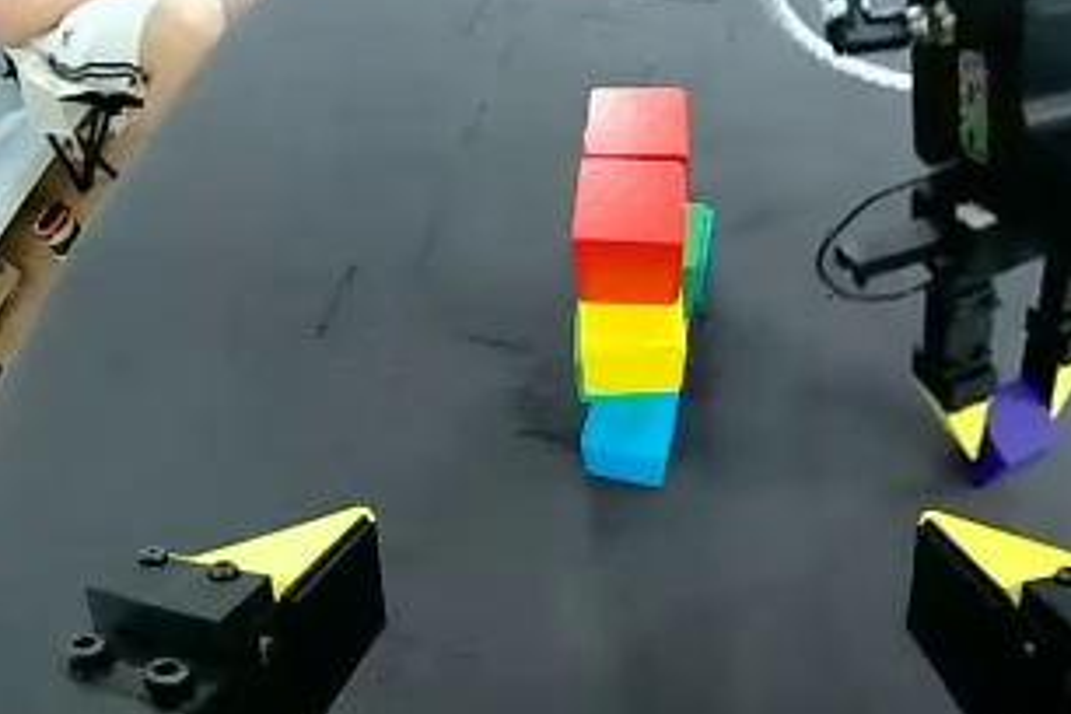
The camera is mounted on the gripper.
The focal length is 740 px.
Query: What's the grasp width for the yellow cube near x=628, y=341?
Result: around 3.1 cm
Query: For my lab report, what is the width of the red cube near x=628, y=222?
Result: around 3.0 cm
